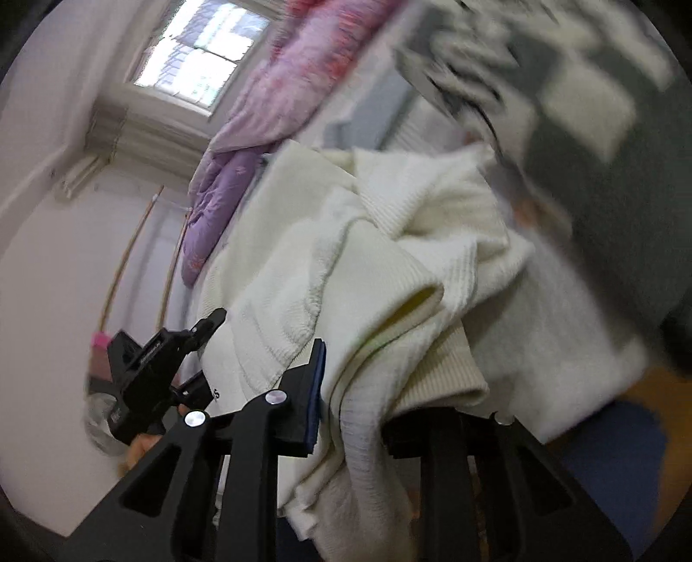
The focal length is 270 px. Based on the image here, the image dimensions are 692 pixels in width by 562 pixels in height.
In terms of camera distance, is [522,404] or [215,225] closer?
[522,404]

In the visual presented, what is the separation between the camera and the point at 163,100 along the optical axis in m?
2.038

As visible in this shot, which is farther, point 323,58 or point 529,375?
point 323,58

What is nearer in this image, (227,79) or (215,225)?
(215,225)

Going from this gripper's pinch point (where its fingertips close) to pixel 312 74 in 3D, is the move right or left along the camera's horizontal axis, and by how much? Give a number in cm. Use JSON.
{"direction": "left", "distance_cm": 9.0}

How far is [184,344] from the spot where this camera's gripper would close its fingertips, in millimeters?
172

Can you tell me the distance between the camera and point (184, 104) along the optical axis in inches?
87.36

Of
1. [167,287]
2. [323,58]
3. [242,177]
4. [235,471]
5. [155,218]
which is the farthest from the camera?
[155,218]

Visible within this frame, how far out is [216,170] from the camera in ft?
3.563

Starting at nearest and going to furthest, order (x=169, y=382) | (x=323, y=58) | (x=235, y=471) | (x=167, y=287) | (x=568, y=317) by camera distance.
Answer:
(x=235, y=471) < (x=568, y=317) < (x=169, y=382) < (x=323, y=58) < (x=167, y=287)

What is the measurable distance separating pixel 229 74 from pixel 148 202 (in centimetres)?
178.7

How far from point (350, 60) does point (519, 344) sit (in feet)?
2.393

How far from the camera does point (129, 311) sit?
165.2cm

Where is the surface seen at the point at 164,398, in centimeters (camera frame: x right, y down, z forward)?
(-16.6, 10.9, 18.8)

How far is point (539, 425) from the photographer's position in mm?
139

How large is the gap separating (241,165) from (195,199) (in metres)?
0.802

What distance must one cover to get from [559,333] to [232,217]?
1027mm

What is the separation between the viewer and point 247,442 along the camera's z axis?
6.1cm

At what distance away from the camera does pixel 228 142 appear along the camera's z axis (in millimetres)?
838

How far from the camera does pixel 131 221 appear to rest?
2116 millimetres

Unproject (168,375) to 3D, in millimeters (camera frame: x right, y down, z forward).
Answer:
(-163, 87, 197)

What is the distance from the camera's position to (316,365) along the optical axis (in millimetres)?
97

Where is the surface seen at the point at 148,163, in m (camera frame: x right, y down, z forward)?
(-2.452, -1.462, 2.421)

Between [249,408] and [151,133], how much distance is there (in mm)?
3567

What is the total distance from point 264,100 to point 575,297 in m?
0.923

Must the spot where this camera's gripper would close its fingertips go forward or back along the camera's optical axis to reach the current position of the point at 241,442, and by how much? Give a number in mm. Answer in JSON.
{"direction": "back", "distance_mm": 68}

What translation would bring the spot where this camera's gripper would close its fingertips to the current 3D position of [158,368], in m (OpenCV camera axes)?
(-0.172, 0.044, 0.063)
